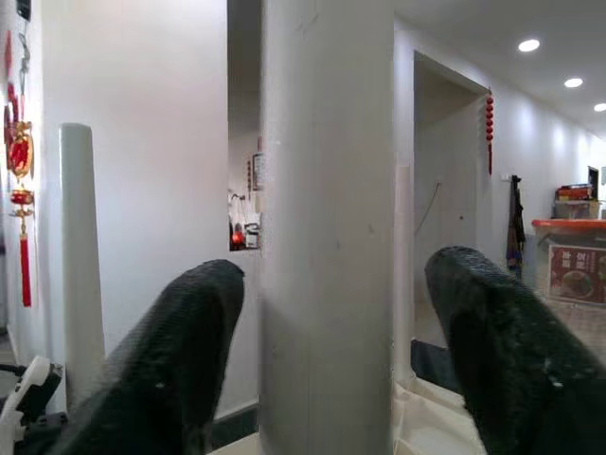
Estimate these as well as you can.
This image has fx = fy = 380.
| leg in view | Yes |
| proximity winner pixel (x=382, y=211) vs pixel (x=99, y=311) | Pixel (x=382, y=211) |
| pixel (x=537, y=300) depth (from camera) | 6.9 centimetres |
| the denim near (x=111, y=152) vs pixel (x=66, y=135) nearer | Can't see any denim |
